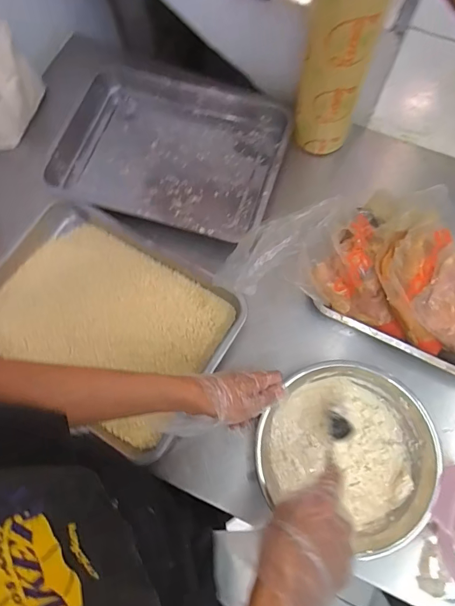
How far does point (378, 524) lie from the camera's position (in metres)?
0.52

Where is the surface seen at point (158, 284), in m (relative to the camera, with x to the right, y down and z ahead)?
(-0.109, -0.029, 0.630)

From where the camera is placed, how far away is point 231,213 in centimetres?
68.6

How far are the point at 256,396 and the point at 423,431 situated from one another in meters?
0.24

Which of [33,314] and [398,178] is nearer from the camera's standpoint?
[33,314]

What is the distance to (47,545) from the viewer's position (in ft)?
0.95

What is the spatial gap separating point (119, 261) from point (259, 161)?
1.017 ft

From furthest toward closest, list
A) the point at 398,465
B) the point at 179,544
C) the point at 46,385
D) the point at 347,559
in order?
the point at 398,465 > the point at 179,544 > the point at 46,385 > the point at 347,559

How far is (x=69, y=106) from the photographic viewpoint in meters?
0.87

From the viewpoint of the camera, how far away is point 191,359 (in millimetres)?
607

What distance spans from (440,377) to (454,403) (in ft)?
0.14

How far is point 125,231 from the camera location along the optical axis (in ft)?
2.19

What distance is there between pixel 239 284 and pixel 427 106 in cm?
54.4

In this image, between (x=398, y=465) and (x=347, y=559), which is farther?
(x=398, y=465)

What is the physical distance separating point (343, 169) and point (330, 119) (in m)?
0.14

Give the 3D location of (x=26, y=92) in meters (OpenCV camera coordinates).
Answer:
(-0.349, -0.366, 0.695)

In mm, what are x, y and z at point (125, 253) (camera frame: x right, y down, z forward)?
(-169, -83, 664)

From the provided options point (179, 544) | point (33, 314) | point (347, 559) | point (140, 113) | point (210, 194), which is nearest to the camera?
point (347, 559)

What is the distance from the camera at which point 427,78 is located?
769 mm

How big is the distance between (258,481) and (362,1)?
0.63m

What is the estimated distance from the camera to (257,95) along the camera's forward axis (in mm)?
742

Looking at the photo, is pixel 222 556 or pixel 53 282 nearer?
pixel 222 556

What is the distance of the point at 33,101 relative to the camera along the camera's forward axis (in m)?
0.71
